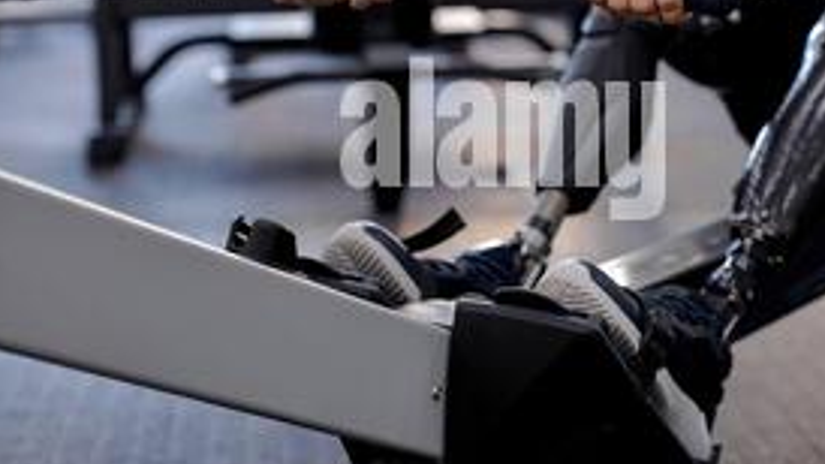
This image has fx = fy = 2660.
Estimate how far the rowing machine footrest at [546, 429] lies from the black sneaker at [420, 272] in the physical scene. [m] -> About 0.27 metres.
